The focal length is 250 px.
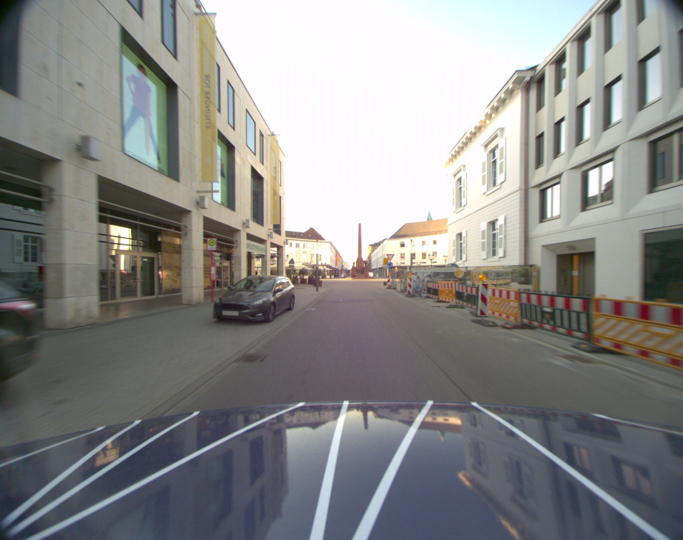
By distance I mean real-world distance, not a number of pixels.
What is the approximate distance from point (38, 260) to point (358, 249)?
4736 centimetres

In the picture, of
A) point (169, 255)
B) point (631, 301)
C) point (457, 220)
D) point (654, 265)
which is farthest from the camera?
point (654, 265)

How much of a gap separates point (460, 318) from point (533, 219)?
9.82m

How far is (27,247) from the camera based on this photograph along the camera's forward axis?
2451cm

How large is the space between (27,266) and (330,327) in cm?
3414

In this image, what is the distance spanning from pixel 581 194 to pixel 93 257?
19.1m

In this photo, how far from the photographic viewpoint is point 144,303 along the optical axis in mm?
12542

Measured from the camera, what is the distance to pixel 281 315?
10.0m

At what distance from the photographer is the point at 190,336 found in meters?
6.63

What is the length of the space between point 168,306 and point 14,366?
9663 mm

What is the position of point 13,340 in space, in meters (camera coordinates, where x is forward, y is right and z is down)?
(2.88, -3.71, 0.80)

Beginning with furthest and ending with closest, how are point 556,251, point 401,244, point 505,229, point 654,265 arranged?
1. point 401,244
2. point 654,265
3. point 505,229
4. point 556,251

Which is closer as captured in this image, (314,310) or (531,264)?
(314,310)

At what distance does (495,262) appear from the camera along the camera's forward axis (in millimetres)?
17423

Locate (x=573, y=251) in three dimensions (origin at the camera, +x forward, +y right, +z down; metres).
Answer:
(12.13, 11.52, -0.89)

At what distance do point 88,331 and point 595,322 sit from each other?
11974 mm

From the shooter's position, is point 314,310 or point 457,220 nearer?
point 314,310

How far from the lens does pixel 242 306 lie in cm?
727

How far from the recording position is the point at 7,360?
279cm

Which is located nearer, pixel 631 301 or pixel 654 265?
pixel 631 301

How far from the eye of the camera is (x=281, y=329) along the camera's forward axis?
25.3 ft

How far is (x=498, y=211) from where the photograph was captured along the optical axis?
56.3 feet

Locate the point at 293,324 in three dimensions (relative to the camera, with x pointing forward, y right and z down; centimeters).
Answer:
(858, -164, 188)
